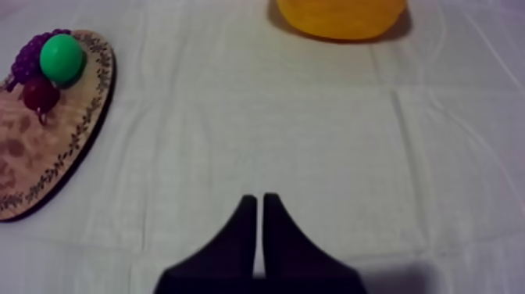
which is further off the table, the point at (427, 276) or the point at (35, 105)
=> the point at (35, 105)
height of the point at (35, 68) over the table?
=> 0.032 meters
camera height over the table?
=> 0.238 meters
